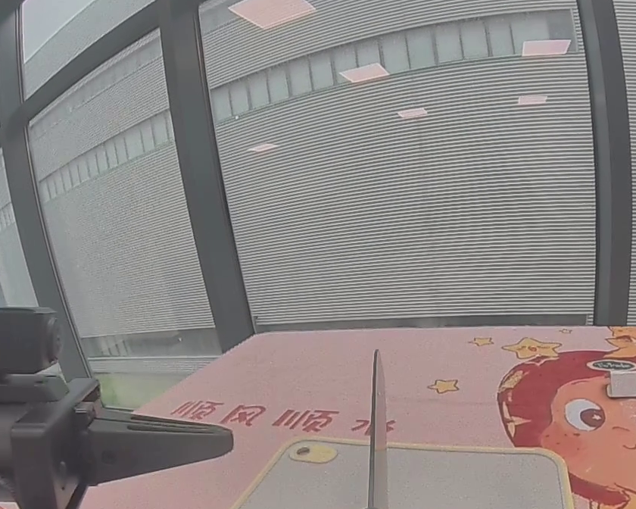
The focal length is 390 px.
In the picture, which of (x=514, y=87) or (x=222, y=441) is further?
(x=514, y=87)

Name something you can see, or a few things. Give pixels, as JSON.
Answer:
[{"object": "knife", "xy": [373, 429]}]

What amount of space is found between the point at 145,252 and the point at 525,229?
1.572m

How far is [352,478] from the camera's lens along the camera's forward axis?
278 millimetres

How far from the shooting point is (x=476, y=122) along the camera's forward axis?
1221mm

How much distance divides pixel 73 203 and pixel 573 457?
239.0cm

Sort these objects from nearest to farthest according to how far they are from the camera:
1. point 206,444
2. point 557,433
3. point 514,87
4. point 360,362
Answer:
point 206,444, point 557,433, point 360,362, point 514,87

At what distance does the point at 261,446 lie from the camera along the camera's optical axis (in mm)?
359

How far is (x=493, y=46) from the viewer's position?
3.867ft

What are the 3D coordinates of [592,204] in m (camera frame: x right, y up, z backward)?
(0.853, 0.208, -1.100)

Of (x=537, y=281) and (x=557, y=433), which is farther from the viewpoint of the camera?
(x=537, y=281)

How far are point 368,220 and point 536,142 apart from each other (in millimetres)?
605

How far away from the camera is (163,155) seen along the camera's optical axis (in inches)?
65.52

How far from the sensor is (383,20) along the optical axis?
51.24 inches

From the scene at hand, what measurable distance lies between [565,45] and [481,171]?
50.1 centimetres

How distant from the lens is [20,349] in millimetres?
156

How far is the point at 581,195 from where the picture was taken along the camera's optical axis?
3.643 feet

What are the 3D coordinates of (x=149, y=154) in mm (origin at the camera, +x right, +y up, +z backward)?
(-707, 441, -1668)
